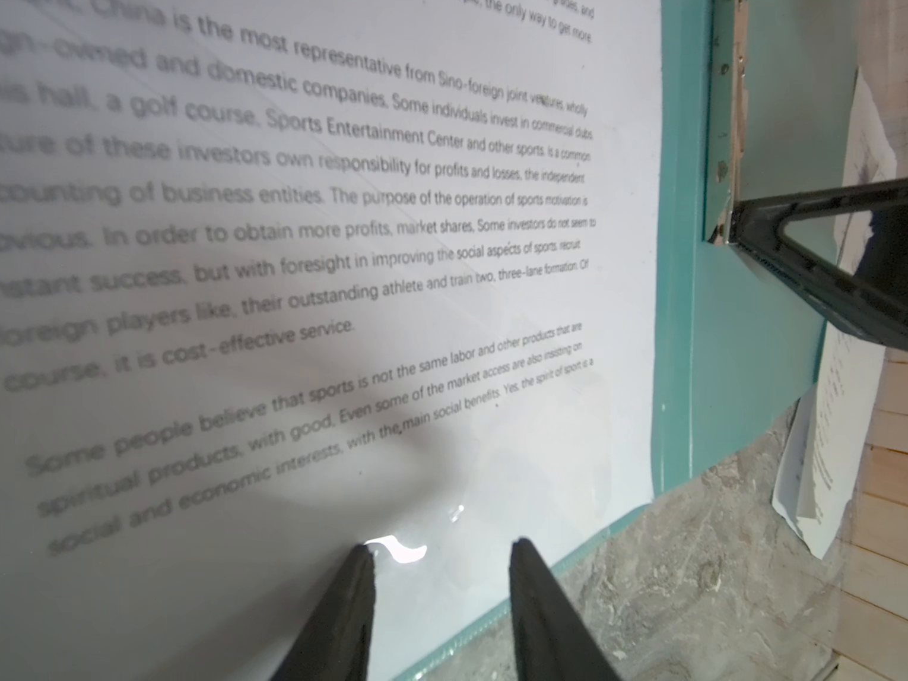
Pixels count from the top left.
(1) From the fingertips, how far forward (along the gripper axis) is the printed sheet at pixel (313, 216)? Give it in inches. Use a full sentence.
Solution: Projected onto the approach axis, the distance from the fingertips to the printed sheet at pixel (313, 216) comes to 0.8 in.
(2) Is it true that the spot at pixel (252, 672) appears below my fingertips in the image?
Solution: Yes.
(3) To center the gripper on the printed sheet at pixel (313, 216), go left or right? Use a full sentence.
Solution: To line up with the printed sheet at pixel (313, 216), the gripper must shift left.
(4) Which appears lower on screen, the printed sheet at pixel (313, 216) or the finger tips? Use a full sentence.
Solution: The finger tips are lower in the photo.
